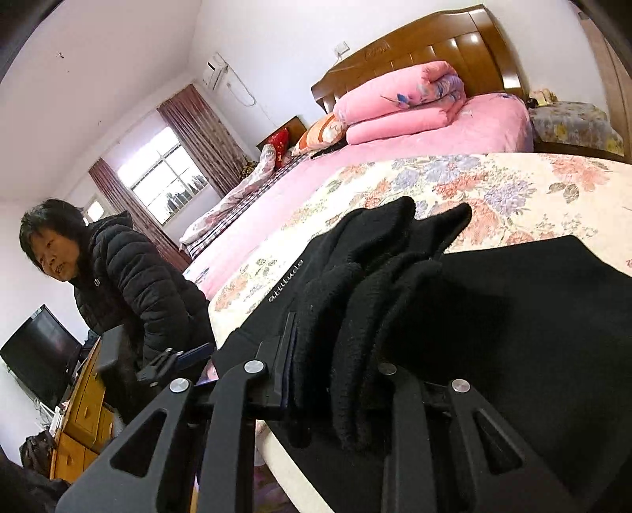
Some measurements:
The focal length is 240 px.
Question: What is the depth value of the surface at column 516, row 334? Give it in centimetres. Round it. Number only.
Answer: 13

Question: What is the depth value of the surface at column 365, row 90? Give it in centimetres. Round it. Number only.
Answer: 102

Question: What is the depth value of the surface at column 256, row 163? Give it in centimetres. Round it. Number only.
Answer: 400

